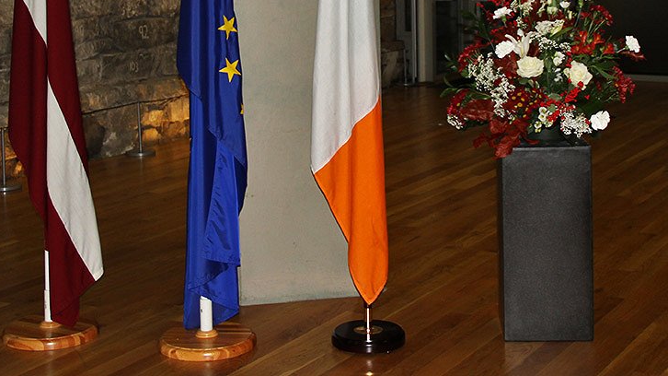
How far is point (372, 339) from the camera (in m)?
4.500
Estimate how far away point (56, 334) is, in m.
4.641
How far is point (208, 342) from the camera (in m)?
4.477
